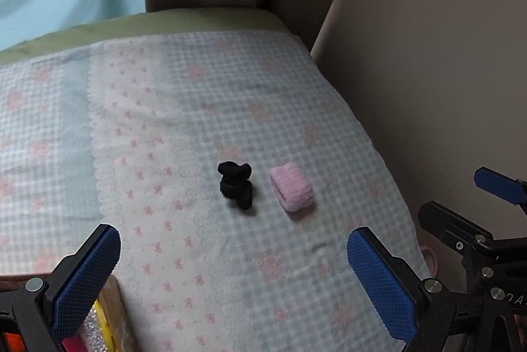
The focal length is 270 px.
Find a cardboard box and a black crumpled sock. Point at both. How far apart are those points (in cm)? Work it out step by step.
Cardboard box: pixel (123, 330), depth ≈ 26.3 cm
Black crumpled sock: pixel (236, 184), depth ≈ 41.6 cm
Gap across the image ≈ 22.4 cm
Depth gap = 41.6 - 26.3 = 15.3 cm
Distance = √(gap across the image² + depth gap²) = √(22.4² + 15.3²) = 27.1 cm
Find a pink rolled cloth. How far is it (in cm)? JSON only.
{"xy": [292, 187], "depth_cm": 42.1}
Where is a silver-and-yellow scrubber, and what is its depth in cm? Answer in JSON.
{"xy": [98, 334], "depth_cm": 22.9}
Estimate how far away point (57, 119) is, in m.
0.45
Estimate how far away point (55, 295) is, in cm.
6.2
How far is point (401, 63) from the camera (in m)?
0.57
